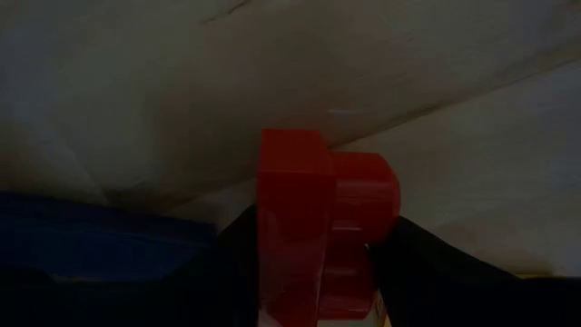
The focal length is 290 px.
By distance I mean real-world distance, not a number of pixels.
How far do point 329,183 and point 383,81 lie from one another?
1.59 inches

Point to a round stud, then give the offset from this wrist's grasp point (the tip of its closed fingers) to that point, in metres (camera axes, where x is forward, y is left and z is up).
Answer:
(369, 196), offset (-0.030, -0.011, 0.011)

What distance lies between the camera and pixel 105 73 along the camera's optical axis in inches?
3.54

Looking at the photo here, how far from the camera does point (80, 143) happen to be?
9.9cm

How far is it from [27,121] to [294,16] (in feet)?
0.305

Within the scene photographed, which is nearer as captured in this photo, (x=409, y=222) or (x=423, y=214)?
(x=409, y=222)

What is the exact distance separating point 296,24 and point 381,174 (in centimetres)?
5.0

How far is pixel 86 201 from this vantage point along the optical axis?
107 mm

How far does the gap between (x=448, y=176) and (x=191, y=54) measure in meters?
0.095

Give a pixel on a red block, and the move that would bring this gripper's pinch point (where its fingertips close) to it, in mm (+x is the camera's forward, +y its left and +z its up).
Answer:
[292, 218], offset (-34, 10, 6)

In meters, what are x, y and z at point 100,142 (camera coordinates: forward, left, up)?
(0.099, 0.065, 0.008)

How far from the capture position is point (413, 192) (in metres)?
0.106

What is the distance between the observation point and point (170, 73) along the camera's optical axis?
3.54 inches

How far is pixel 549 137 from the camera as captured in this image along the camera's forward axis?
0.098m

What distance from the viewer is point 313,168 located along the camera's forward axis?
7.3 centimetres

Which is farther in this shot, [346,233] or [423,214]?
[423,214]

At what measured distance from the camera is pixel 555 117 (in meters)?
0.095

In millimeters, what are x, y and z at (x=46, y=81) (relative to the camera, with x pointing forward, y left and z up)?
(91, 77, 27)
